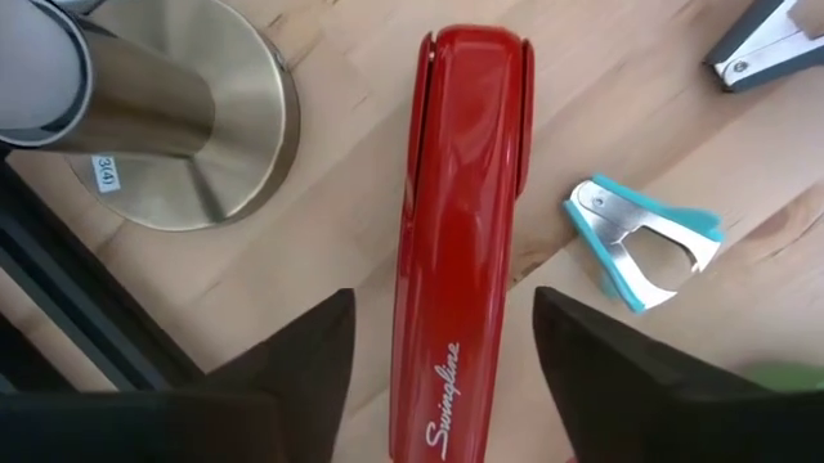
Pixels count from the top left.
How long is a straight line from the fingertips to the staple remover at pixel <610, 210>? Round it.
My estimate: 4 in.
